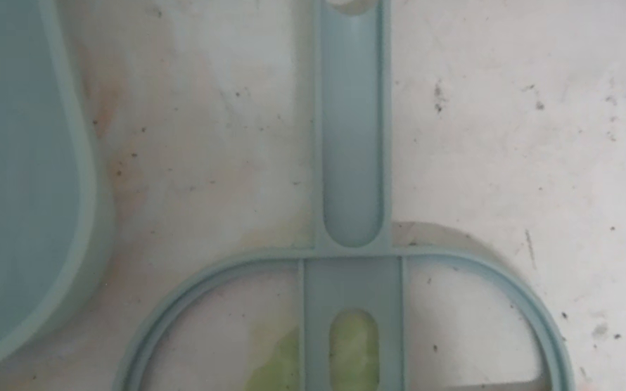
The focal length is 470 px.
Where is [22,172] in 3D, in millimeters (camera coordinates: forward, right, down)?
(118, -65, -4)

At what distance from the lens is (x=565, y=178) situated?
118mm

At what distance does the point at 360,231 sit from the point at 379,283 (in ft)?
0.042

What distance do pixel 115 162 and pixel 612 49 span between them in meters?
0.130

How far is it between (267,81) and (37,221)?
0.061 m

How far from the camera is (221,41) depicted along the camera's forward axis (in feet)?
0.394

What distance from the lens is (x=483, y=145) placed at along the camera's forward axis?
11.8cm

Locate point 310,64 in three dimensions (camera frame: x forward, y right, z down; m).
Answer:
(0.120, 0.000, -0.030)

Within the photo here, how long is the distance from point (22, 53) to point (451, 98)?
0.102 metres

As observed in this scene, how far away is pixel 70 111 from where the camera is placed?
96mm

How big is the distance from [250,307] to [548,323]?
0.075 m

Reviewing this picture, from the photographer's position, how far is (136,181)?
0.118 meters

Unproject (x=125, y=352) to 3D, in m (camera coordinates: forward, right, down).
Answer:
(0.115, -0.043, 0.034)

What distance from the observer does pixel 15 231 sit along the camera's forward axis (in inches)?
4.61

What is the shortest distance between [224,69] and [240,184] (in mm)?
26

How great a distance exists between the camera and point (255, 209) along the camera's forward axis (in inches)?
4.63

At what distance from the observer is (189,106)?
0.119 meters

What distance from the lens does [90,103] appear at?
119 mm
